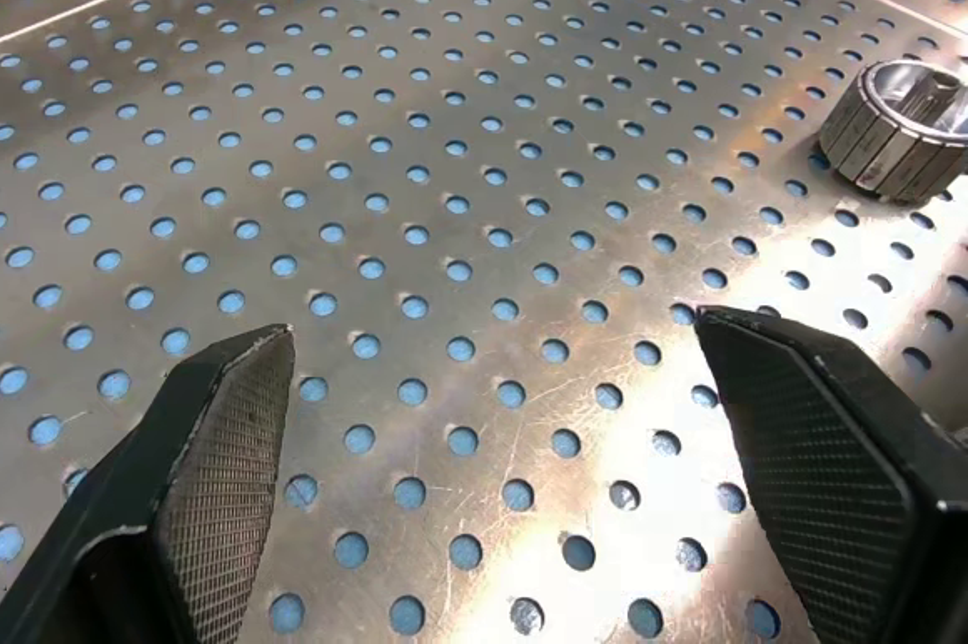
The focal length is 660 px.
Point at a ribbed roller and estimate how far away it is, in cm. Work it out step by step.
Pixel: (900, 132)
Edges: (861, 191), (944, 70)
Span in the image = √((944 − 861)² + (191 − 70)²) = 147 px
Real span ≈ 4.0 cm
Depth = focal length × real span / span in the image = 660 × 4.0 / 147 = 18.0 cm
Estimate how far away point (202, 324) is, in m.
0.15
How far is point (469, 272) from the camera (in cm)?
16.7
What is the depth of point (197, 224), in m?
0.17
